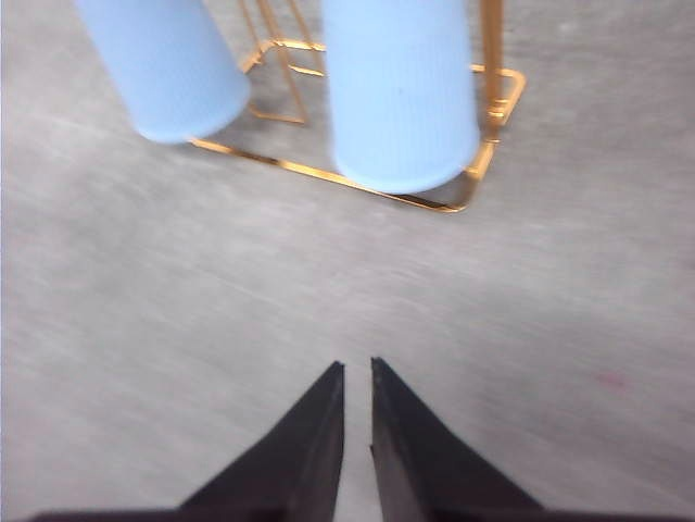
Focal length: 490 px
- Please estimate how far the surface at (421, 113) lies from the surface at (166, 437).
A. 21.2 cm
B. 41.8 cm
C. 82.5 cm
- A
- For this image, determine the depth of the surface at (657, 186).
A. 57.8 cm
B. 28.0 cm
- B
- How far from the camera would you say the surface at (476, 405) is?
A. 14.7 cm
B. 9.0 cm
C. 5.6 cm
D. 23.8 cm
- D
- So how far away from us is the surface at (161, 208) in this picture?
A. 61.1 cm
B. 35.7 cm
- B
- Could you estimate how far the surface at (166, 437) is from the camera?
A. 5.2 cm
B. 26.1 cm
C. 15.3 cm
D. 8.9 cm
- B
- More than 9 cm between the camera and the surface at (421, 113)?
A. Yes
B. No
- A
